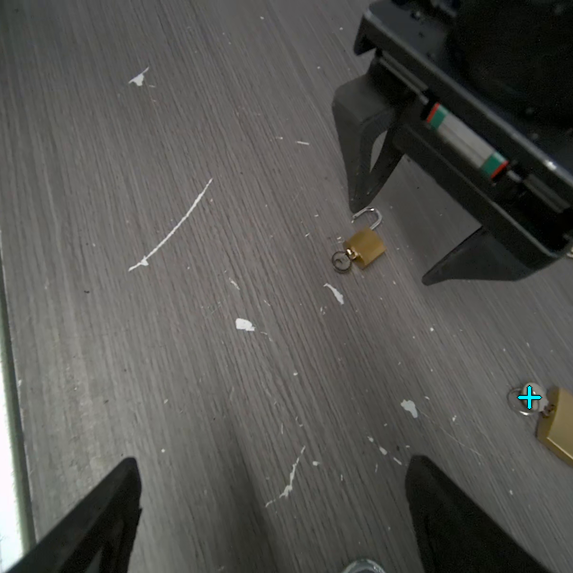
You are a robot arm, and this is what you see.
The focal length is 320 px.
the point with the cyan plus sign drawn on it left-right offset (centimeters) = right 15.7
